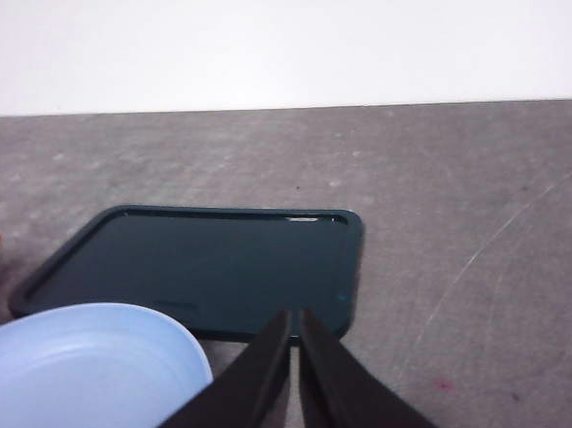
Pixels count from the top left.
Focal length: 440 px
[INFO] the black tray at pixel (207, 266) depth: 36.5cm.
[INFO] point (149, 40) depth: 74.5cm.
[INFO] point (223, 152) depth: 60.0cm.
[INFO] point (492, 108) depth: 64.8cm.
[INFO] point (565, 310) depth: 29.1cm.
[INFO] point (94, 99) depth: 81.9cm.
